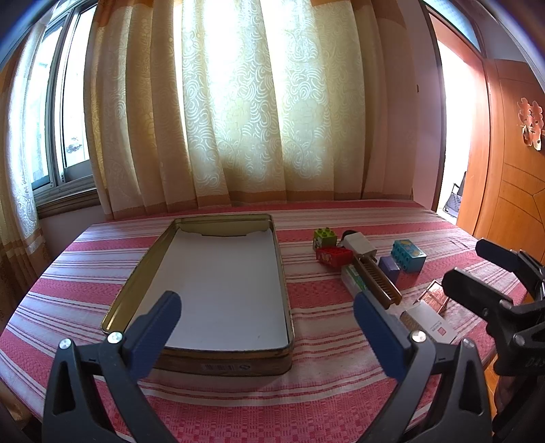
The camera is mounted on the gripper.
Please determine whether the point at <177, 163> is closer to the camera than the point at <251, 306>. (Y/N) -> N
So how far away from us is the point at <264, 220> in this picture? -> 39.6cm
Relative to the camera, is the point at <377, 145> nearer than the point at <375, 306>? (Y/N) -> N
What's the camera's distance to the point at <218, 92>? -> 45.2cm
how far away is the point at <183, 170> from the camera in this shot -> 50.2cm
